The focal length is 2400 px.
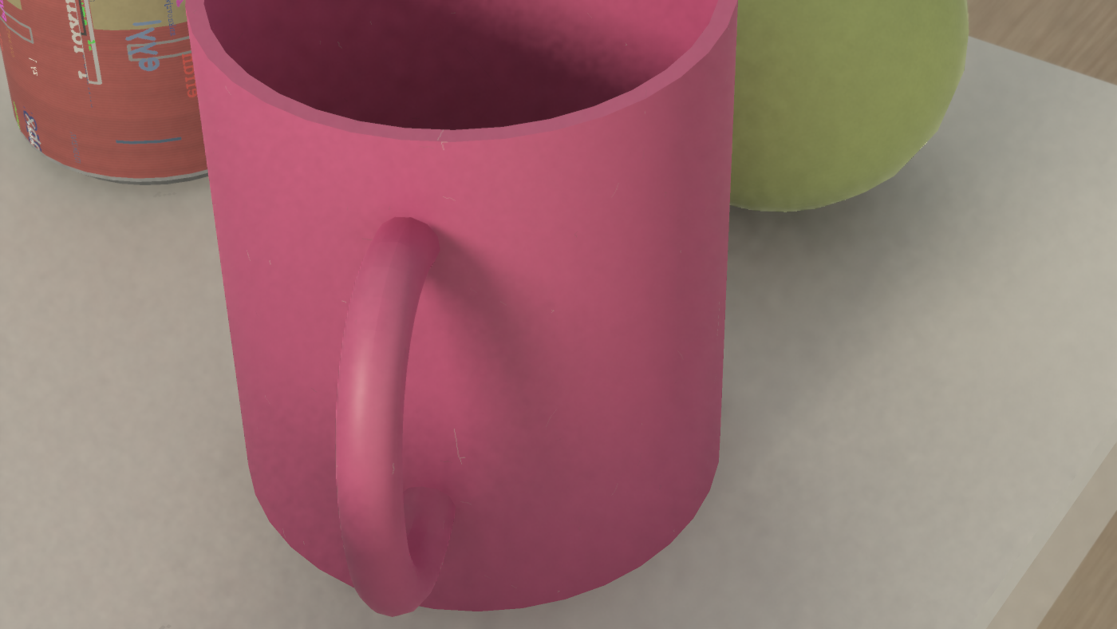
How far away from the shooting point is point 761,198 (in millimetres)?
485

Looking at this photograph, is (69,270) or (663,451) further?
(69,270)

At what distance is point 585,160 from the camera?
36.4cm

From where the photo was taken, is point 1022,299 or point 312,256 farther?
point 1022,299

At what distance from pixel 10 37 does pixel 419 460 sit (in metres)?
0.160

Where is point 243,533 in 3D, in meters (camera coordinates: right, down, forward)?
(-0.057, 0.040, 0.439)

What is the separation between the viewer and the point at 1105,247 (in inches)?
19.59

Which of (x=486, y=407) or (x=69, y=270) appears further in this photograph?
(x=69, y=270)

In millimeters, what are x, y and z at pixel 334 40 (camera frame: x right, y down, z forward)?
(-41, -50, 438)

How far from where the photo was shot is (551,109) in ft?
1.497

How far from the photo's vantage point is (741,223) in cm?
50.5

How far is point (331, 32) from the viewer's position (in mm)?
437

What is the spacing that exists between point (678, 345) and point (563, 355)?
0.085 feet

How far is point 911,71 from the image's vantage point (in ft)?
1.539

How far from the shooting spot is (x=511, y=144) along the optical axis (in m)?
0.358

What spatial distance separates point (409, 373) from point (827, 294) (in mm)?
128

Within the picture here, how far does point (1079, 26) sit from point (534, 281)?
1.517 m
